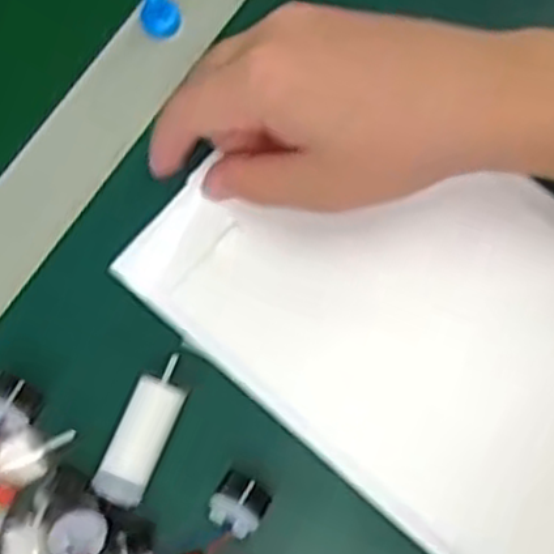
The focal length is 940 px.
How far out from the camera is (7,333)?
0.40 meters

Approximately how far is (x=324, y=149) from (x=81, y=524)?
16.6 cm

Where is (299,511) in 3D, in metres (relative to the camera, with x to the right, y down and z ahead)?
(0.010, 0.097, 0.388)

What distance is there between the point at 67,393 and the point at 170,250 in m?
0.07

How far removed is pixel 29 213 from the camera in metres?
0.43

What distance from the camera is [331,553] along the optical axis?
15.13 inches

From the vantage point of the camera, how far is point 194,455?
1.285ft

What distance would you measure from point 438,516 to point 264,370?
0.304ft

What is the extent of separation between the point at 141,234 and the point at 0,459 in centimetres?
11.0

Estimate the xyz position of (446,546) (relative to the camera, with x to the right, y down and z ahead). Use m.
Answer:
(0.068, 0.107, 0.372)

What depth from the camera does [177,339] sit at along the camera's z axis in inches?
15.85

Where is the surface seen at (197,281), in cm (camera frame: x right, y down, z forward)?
(-3.4, 0.2, 40.3)

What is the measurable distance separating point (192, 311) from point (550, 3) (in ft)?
0.82

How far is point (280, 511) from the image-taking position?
1.274 feet

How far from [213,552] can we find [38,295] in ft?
0.43

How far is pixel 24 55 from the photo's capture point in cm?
67.0

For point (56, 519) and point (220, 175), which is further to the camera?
point (220, 175)

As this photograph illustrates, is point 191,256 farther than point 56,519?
Yes

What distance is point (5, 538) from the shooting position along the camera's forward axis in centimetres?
36.4

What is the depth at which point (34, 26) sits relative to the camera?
0.68 metres

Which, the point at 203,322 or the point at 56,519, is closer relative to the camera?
the point at 56,519
